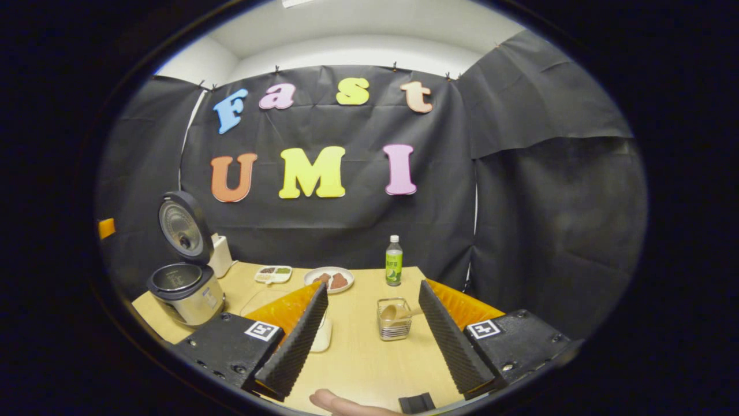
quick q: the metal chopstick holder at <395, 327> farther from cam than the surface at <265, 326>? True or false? True.
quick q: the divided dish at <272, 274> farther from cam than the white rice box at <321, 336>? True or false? True.
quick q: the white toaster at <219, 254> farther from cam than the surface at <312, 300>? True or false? True.
